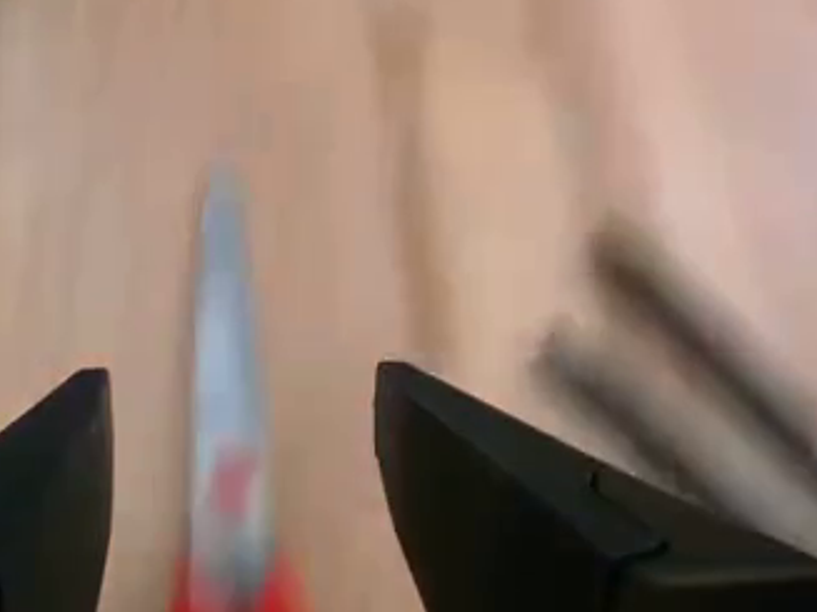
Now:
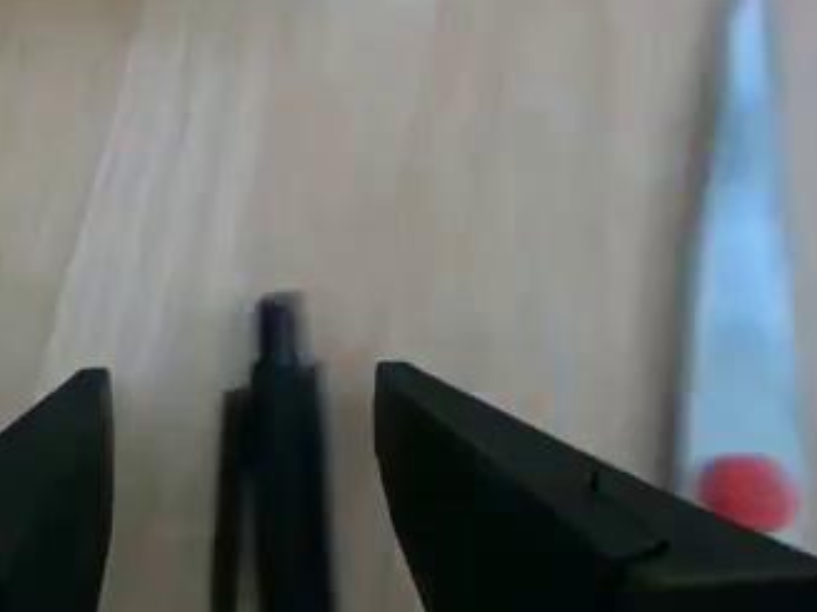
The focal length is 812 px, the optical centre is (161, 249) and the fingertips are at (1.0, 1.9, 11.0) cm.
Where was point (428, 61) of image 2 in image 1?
[29, 250]
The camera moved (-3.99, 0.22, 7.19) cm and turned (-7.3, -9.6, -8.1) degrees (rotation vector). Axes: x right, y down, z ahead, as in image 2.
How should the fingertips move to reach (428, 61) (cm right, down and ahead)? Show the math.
In image 1: (29, 250)
Lens distortion: small
Without the rotation = (29, 250) rotated by (7.3, 9.6, 8.1) degrees = (174, 138)
Parallax in x = 174 − 428 = -254 px
Pixels from centre = 174 − 161 = 13 px
Depth = (focal length × move right − pixels from centre × move ahead) / parallax = (812 × (-3.99) − 13 × 7.19) / (-254) = (-3239.88 − 93.47) / (-254) = -3333.35 / (-254) = 13.1 cm
Right of the camera = (x − centre x) × depth / focal length = (428 − 161) × 13.1 / 812 = 4.3 cm
Down from the camera = (y − centre y) × depth / focal length = (61 − 249) × 13.1 / 812 = -3.0 cm
Offset = (right, down, depth) − fingertips = (4.3, -3.0, 13.1) − (1.0, 1.9, 11.0) = (3.3, -4.9, 2.1) cm
Between the fingers? no
